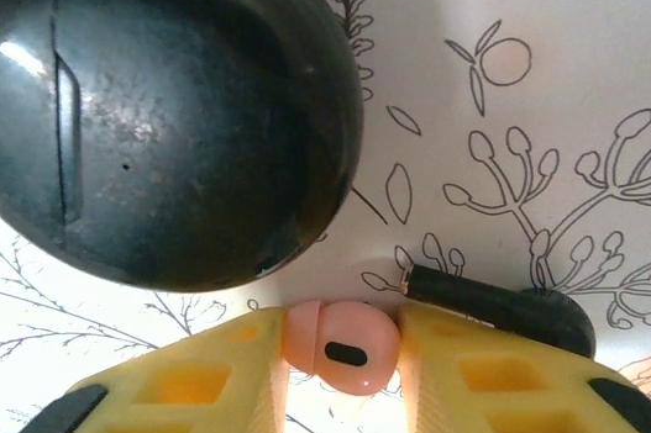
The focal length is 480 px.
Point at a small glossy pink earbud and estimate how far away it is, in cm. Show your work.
Location: (344, 343)
Edge pixels: (332, 386), (349, 301)
Size in the image = sqrt((349 - 332)^2 + (386 - 301)^2) = 87 px
True size ≈ 1.6 cm
Distance from the camera = focal length * true size / size in the image = 480 * 1.6 / 87 = 8.8 cm
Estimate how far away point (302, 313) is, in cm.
8.8
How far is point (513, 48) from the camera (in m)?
0.064
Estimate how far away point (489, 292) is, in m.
0.080
